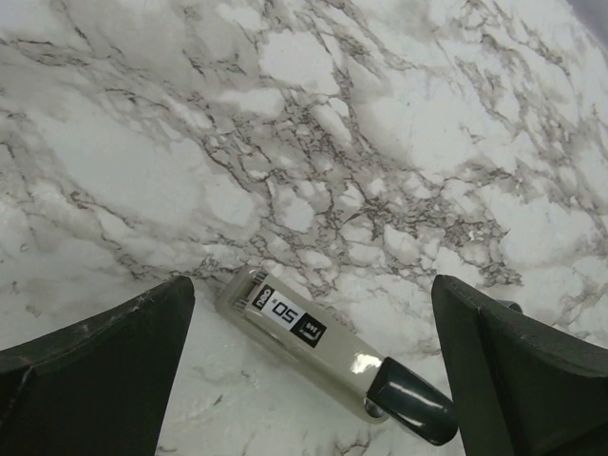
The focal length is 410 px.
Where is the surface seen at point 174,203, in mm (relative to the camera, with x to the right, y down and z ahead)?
(-68, -13, 224)

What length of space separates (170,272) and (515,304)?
290 mm

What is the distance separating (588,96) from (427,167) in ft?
0.993

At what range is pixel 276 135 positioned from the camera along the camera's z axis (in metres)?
0.255

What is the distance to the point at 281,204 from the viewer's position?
0.256m

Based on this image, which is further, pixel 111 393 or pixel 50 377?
pixel 111 393

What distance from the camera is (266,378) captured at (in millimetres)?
247

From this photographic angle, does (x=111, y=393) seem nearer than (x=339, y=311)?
Yes

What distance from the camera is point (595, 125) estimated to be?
47.2cm

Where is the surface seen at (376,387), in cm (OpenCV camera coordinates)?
(3.9, 8.5, 21.7)

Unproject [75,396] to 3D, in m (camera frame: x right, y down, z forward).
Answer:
(-0.044, 0.033, 0.082)

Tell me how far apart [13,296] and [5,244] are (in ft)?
0.076

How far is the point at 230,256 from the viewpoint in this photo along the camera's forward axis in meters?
0.238

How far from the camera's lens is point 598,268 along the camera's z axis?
0.465 meters

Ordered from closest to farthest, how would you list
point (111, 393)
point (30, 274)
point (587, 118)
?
1. point (111, 393)
2. point (30, 274)
3. point (587, 118)

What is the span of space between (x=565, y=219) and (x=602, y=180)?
0.108 m

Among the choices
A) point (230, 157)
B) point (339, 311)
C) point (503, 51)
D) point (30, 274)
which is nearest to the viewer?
point (30, 274)

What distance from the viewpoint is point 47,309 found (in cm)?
19.4

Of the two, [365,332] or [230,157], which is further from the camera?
[365,332]

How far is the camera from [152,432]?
0.383ft

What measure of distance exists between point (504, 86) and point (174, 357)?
38.2cm

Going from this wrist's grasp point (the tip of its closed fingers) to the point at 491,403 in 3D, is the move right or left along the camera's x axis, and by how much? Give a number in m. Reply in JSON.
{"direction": "right", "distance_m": 0.041}

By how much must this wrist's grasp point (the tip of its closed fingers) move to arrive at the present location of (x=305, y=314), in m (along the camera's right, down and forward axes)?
(-0.003, 0.025, 0.066)

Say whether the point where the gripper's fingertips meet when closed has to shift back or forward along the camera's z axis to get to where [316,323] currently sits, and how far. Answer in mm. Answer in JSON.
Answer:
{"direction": "forward", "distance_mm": 66}

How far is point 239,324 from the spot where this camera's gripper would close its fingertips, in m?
0.094

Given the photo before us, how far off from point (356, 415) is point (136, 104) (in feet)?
0.749

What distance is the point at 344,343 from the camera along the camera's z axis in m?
0.217
